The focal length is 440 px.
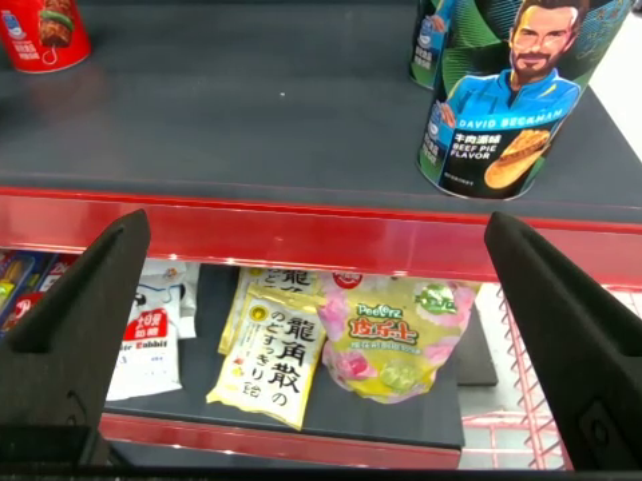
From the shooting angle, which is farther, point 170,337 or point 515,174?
point 170,337

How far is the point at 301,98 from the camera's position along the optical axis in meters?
0.33

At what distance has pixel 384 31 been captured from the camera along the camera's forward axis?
41.6 centimetres

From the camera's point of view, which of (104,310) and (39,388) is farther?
(104,310)

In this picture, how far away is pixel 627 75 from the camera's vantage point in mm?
2142

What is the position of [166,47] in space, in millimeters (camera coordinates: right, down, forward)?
(-144, -178, 398)

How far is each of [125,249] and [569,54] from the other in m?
0.19

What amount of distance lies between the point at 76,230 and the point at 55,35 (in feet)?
0.60

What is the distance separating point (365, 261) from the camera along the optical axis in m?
0.27

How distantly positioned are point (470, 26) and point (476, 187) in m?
0.08

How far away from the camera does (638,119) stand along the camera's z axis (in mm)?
1941

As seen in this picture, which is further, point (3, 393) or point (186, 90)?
point (186, 90)

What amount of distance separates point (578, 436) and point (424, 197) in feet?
0.57

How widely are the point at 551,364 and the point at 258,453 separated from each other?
574mm

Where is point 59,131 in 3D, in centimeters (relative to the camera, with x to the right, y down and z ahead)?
(-18.8, -7.8, 30.2)

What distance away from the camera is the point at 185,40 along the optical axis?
0.41 m

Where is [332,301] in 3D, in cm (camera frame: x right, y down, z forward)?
(1.0, 7.0, 51.8)

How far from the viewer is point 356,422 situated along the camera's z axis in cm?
57.7

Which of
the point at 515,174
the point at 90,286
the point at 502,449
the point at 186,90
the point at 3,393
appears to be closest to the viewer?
the point at 3,393

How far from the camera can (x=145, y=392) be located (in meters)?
0.58

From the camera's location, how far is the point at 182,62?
0.38 metres

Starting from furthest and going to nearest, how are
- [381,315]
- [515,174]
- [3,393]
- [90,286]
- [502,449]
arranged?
[502,449] > [381,315] > [515,174] > [90,286] > [3,393]

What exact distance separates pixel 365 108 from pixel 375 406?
0.41m
